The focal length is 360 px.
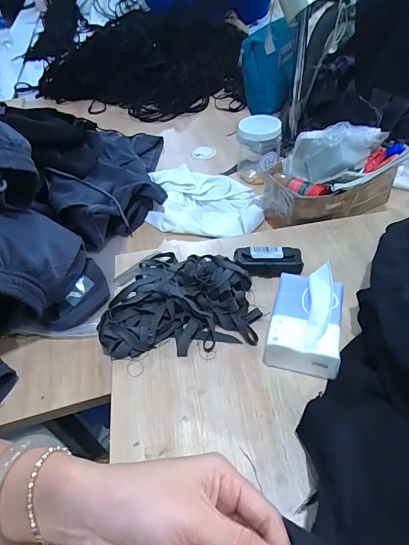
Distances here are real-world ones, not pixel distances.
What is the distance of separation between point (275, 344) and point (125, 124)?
90.4 cm

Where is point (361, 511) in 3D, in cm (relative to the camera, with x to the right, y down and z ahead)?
(14.3, 21.8, 32.6)

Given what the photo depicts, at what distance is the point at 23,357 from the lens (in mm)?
553

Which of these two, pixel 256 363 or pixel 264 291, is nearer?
pixel 256 363

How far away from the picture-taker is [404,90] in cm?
83.3

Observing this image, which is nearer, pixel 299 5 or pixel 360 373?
pixel 360 373

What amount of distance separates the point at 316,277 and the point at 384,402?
167 millimetres

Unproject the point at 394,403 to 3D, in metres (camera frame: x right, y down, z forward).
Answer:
(0.207, 0.142, 0.388)

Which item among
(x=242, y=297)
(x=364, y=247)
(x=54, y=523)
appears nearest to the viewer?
(x=54, y=523)

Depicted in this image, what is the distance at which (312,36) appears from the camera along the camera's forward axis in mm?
748

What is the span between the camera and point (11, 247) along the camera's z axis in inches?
18.83

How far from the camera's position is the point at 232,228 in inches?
28.16

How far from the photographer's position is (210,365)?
1.550 ft

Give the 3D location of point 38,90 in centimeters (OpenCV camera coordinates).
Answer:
(-60.0, -65.5, 128.7)

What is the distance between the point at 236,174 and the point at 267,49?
0.885ft

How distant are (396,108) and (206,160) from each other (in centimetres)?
47.5

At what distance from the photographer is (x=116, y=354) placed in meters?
0.486

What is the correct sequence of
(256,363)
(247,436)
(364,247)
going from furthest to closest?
(364,247)
(256,363)
(247,436)

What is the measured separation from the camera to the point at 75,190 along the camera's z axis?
648mm

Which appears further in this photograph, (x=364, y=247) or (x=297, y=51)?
(x=297, y=51)

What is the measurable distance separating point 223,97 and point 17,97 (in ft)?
2.585

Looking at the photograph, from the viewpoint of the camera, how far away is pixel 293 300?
462mm

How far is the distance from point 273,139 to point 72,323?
1.799 ft
